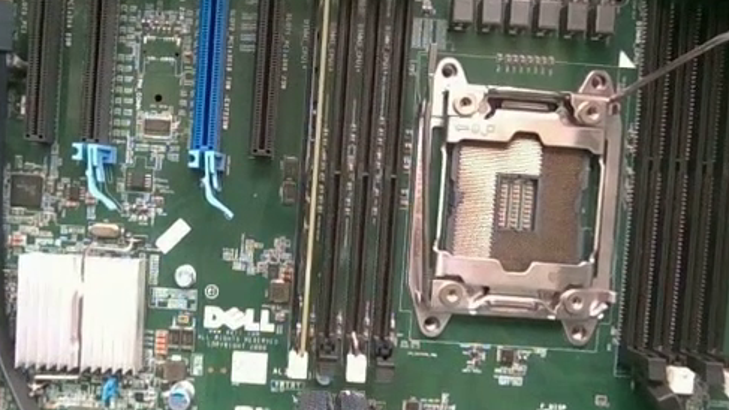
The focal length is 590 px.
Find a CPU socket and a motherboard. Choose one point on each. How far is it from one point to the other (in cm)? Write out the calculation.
CPU socket: pixel (512, 241), depth ≈ 21.9 cm
Motherboard: pixel (330, 150), depth ≈ 21.8 cm
Gap in the image plane ≈ 7.6 cm
Depth gap = 21.9 − 21.8 = 0.1 cm
Distance = √(gap in the image plane² + depth gap²) = √(7.6² + 0.1²) = 7.6 cm
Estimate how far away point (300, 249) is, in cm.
22.0
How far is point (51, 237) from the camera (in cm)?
22.1
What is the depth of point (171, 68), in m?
0.220
